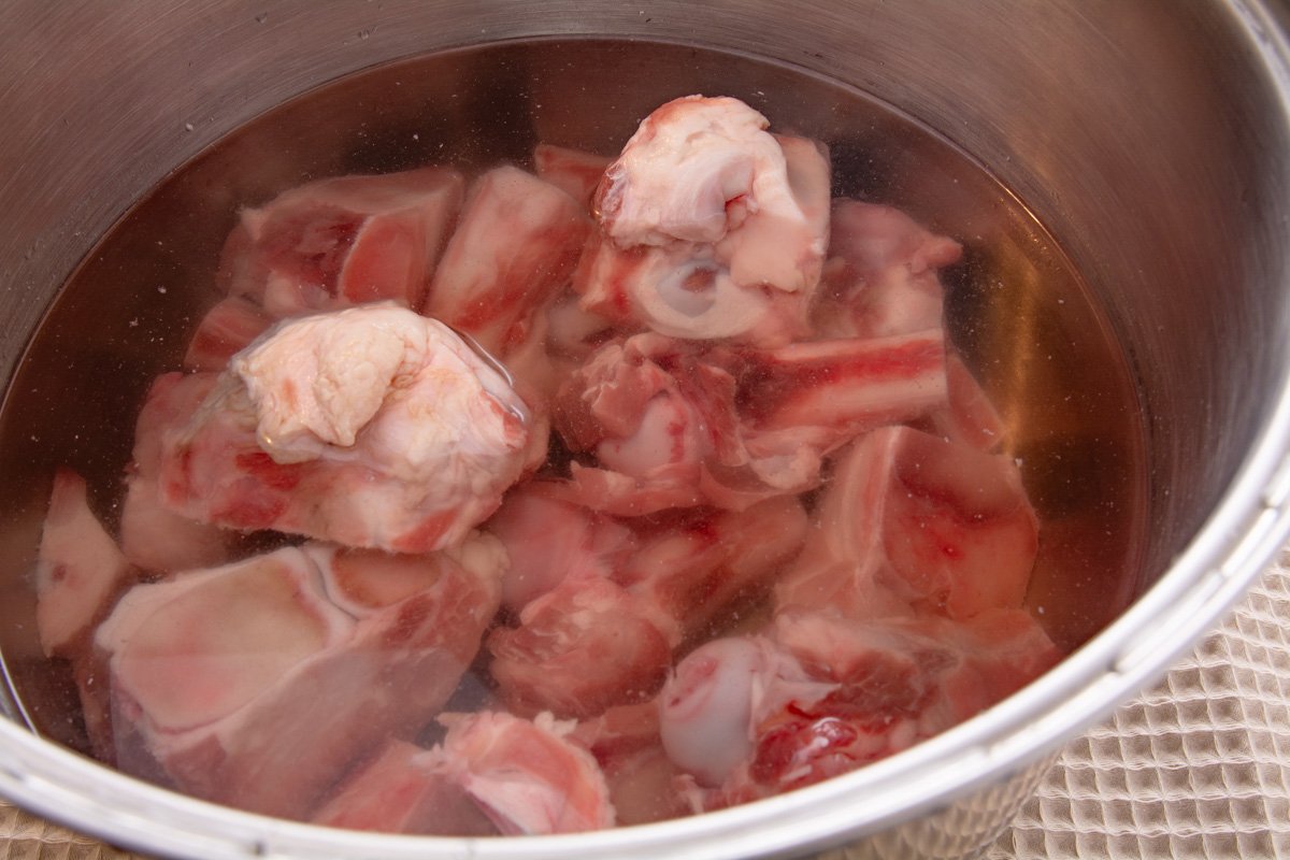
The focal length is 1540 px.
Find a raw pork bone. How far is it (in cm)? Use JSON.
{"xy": [289, 664], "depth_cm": 36.0}
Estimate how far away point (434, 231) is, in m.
0.435
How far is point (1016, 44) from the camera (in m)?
0.441
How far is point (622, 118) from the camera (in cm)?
47.9
